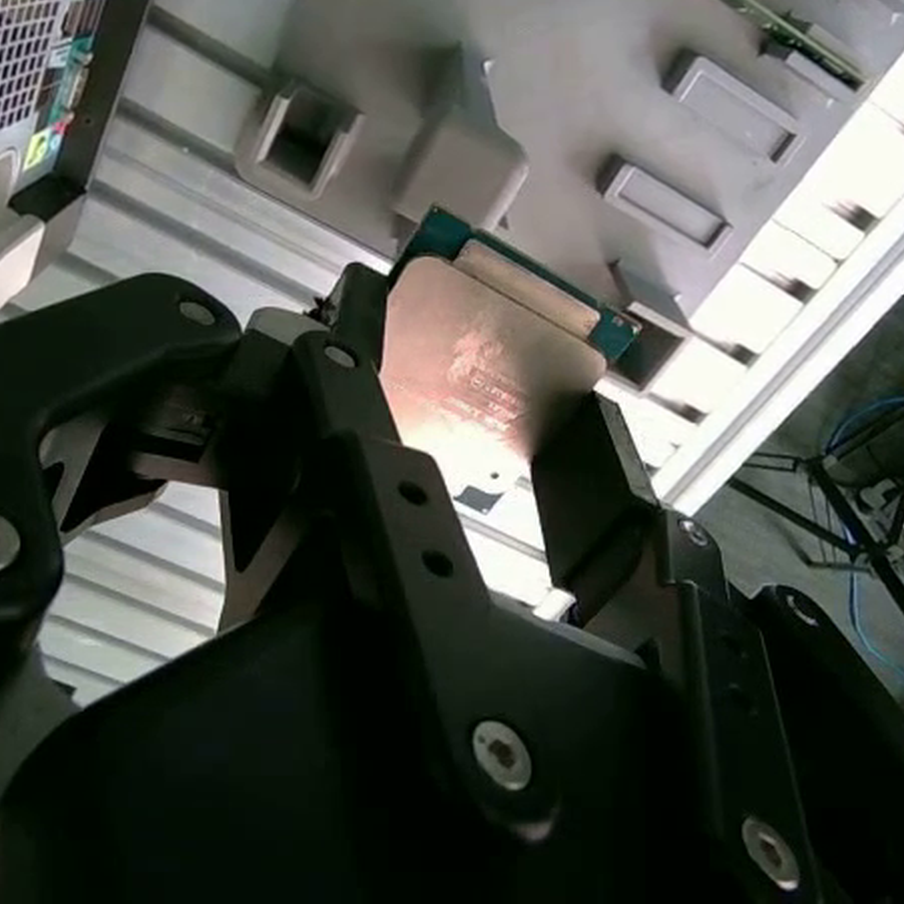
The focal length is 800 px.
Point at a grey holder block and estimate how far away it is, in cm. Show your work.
Position in the image: (752, 121)
Edges: (673, 67), (795, 149)
Apparent size = sqrt((795 - 673)**2 + (149 - 67)**2) = 147 px
Actual size ~ 6.0 cm
Depth = focal length * actual size / apparent size = 800 * 6.0 / 147 = 32.7 cm
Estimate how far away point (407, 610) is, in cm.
7.0
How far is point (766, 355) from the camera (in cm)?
39.1
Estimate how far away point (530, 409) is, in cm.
15.1
